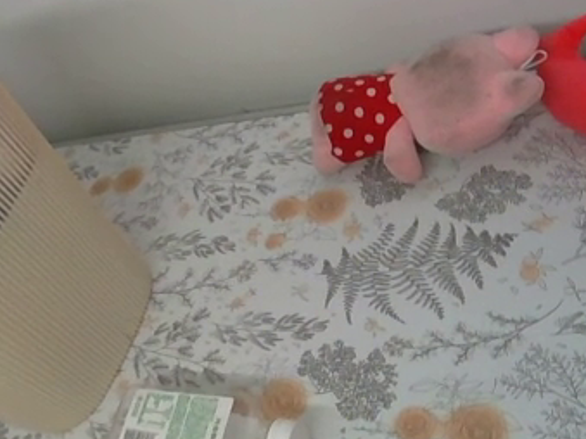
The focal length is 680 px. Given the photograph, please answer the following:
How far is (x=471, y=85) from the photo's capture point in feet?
1.842

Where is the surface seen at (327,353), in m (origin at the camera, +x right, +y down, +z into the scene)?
(0.027, 0.108, 0.549)

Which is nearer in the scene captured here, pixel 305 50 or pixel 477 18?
pixel 477 18

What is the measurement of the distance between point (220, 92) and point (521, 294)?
17.05 inches

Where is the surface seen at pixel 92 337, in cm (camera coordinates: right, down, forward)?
(-17.7, 10.4, 58.0)

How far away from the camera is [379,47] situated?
27.66 inches

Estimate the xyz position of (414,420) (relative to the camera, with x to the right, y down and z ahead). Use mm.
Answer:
(85, 144, 491)

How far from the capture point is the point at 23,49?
2.726 ft

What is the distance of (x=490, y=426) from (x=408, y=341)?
0.088m

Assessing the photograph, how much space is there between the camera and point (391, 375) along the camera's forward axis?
519mm

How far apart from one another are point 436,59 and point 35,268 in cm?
36.6

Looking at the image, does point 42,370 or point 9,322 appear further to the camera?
point 42,370

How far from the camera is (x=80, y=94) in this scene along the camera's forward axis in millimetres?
871

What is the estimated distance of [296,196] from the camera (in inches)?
26.32

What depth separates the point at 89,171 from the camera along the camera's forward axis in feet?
2.718

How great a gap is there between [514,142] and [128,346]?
389mm

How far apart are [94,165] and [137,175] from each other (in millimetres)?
83

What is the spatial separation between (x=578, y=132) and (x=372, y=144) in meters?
0.165

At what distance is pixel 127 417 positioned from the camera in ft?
1.747

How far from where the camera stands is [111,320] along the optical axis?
0.604m

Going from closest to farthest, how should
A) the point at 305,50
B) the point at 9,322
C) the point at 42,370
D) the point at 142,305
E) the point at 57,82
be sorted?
the point at 9,322
the point at 42,370
the point at 142,305
the point at 305,50
the point at 57,82

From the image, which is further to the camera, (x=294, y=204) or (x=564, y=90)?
(x=294, y=204)

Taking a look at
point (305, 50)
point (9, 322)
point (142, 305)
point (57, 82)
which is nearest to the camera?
point (9, 322)
